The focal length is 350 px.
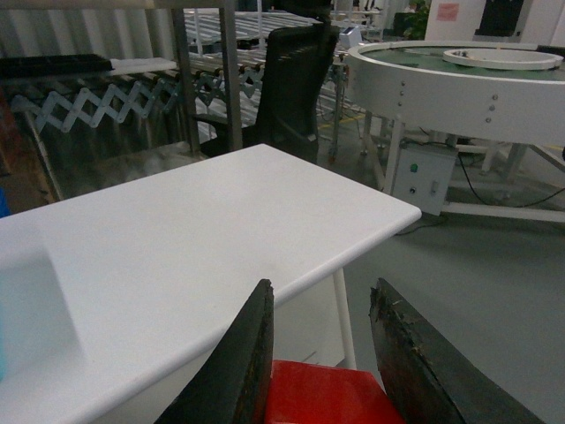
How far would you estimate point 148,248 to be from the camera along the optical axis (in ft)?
1.850

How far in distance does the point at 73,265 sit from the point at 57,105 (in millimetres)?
1257

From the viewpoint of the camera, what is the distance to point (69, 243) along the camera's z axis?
0.574 metres

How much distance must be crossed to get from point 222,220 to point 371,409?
58.1cm

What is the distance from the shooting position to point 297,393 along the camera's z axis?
0.259ft

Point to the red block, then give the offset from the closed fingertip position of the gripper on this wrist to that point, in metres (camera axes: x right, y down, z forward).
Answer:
(327, 392), offset (0.000, 0.015, -0.022)

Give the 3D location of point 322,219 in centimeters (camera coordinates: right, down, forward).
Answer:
(6.3, -0.3, 63.9)

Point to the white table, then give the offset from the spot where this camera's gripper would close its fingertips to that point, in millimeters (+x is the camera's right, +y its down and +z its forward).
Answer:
(177, 229), offset (-200, -9, 514)

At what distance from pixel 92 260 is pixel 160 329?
0.651ft

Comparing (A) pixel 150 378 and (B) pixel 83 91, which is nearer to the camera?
(A) pixel 150 378

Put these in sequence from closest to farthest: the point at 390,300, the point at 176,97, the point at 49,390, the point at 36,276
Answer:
the point at 390,300 → the point at 49,390 → the point at 36,276 → the point at 176,97

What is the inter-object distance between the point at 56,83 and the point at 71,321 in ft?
4.834

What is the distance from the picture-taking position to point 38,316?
0.440m

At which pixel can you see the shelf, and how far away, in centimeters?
(230,79), 119.1 centimeters

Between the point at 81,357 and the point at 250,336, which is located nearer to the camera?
the point at 250,336

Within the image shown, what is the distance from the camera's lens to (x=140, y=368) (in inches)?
14.76

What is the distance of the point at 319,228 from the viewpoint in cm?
61.5

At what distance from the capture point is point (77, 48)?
76.38 inches

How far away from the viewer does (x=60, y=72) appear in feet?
5.006

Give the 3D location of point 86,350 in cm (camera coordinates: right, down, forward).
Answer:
(-22.5, 14.4, 39.6)
